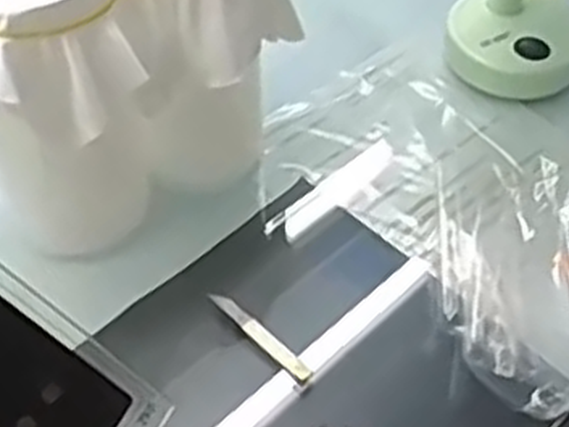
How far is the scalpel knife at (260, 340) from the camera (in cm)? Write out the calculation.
Edge pixels: (214, 294), (310, 381)
Physical size across the line of sight ≈ 7.8 cm
Size in pixels = √((310 - 214)² + (381 - 294)²) = 130 px
Focal length ≈ 960 px
Distance from the camera = focal length · physical size / size in pixels = 960 · 7.8 / 130 = 57.6 cm
